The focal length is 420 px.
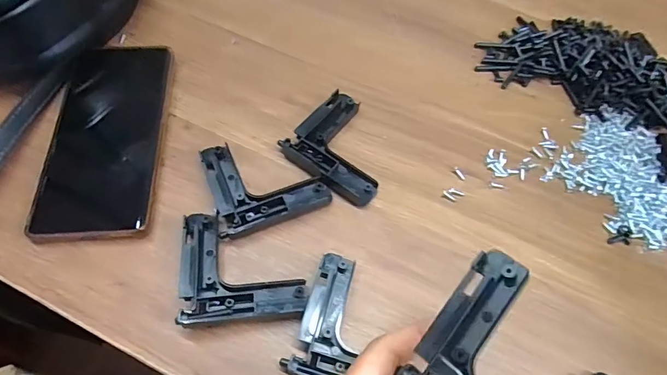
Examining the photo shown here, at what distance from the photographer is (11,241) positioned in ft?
0.89

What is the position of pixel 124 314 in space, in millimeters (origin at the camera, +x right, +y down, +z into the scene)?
(-125, 76, 252)

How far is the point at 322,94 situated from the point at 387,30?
100 millimetres

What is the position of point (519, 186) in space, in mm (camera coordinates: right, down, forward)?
(138, -1, 313)

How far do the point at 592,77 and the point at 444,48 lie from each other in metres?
0.12

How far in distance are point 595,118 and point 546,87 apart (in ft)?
0.15

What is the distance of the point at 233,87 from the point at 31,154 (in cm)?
15.2

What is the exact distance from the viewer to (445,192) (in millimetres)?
304

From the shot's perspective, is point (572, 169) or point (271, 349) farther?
point (572, 169)

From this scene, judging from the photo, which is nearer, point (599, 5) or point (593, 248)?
point (593, 248)

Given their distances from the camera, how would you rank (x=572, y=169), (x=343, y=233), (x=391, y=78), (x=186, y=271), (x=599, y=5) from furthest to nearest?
(x=599, y=5)
(x=391, y=78)
(x=572, y=169)
(x=343, y=233)
(x=186, y=271)

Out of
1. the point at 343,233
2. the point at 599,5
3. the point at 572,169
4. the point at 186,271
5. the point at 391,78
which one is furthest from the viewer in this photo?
the point at 599,5

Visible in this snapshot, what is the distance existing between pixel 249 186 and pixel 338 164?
6.4 cm

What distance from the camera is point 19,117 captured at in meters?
0.30

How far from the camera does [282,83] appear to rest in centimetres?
34.8

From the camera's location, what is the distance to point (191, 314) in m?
0.24

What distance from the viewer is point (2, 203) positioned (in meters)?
0.28

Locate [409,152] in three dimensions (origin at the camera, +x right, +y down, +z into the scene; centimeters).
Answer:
(5.9, -2.7, 32.4)

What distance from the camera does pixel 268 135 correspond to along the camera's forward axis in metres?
0.32

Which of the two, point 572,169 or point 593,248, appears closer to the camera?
point 593,248

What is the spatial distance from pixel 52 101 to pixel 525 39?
0.40 metres

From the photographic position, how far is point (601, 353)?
0.26 m

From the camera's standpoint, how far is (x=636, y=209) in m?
0.30
